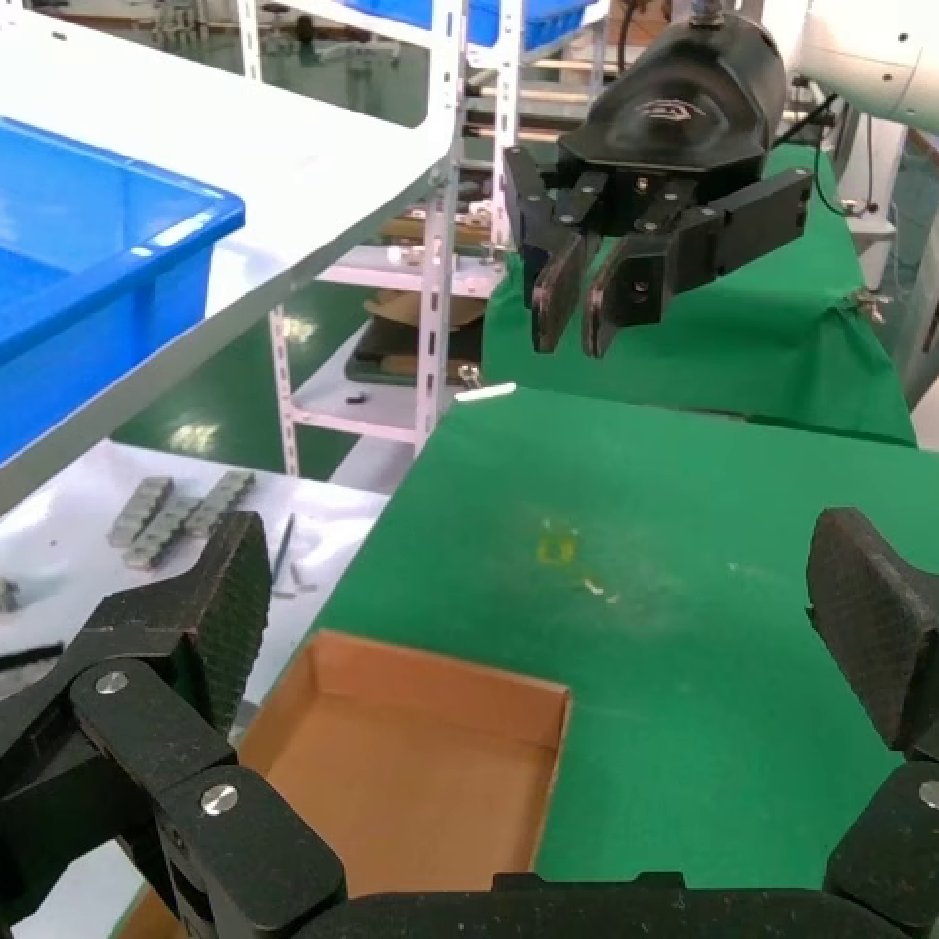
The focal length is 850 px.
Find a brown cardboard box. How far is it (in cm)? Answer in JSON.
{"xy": [403, 742], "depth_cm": 56.6}
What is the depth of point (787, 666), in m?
0.646
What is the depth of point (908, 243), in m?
3.672
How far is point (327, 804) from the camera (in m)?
0.525
